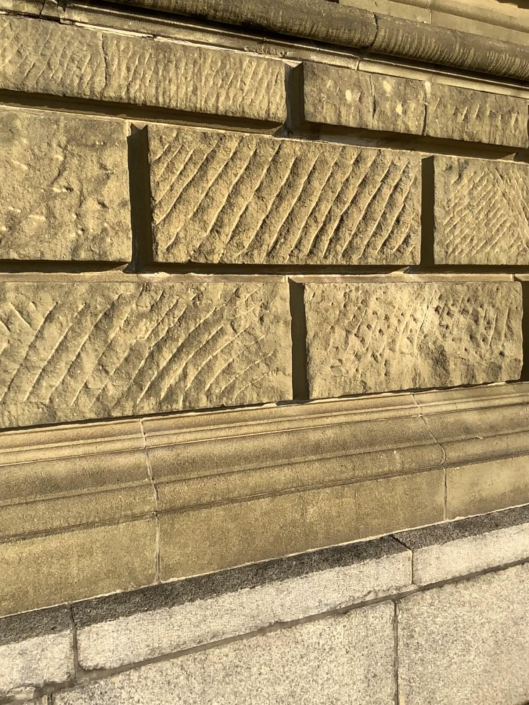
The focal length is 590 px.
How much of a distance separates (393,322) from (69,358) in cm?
126

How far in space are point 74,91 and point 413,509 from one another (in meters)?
1.92

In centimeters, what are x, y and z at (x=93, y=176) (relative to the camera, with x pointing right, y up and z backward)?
(-53, 52, -181)

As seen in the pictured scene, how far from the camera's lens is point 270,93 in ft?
6.80

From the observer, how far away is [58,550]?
174 centimetres

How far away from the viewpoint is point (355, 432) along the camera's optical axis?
230cm

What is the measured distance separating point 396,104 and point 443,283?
0.74 meters

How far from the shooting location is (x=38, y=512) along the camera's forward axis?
5.69 ft

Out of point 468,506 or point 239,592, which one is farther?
point 468,506

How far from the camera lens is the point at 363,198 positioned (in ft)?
7.34

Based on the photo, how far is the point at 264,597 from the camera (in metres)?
1.89

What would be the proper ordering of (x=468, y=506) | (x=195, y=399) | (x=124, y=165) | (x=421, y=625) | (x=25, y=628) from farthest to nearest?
1. (x=468, y=506)
2. (x=421, y=625)
3. (x=195, y=399)
4. (x=124, y=165)
5. (x=25, y=628)

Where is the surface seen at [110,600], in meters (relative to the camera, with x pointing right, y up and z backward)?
(-0.45, -0.75, -1.73)

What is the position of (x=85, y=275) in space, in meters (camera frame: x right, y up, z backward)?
(-0.56, 0.22, -1.85)

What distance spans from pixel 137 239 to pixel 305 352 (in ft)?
2.40

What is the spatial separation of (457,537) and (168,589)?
112 centimetres

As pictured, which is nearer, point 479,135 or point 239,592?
point 239,592

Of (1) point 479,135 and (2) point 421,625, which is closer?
(2) point 421,625

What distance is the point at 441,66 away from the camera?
243cm

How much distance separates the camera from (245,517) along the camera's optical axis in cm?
200

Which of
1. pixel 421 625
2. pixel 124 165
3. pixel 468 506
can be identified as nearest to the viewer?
pixel 124 165

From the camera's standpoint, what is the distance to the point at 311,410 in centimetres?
227

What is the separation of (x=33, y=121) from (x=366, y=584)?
1.86 m
